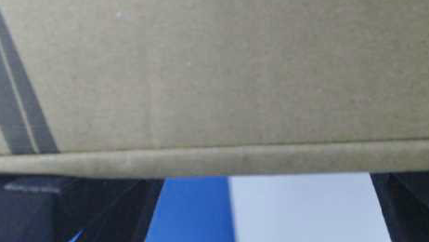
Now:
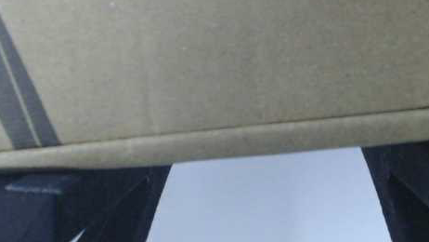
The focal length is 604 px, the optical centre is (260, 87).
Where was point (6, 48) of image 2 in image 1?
moved
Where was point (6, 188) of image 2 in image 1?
on the gripper
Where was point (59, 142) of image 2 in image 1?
moved
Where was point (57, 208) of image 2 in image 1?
on the gripper
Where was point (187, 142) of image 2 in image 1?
moved
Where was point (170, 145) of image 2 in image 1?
moved
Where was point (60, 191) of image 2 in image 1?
on the gripper
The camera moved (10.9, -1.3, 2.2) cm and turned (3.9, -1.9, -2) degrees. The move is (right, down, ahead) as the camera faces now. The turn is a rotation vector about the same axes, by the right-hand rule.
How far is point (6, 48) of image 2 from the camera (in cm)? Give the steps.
Same point in image 1: it moved, so can't triangulate
Estimated depth ≈ 9.1 cm
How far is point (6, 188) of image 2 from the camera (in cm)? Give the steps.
Same point in image 1: it moves with the camera, so can't triangulate
Estimated depth ≈ 9.1 cm
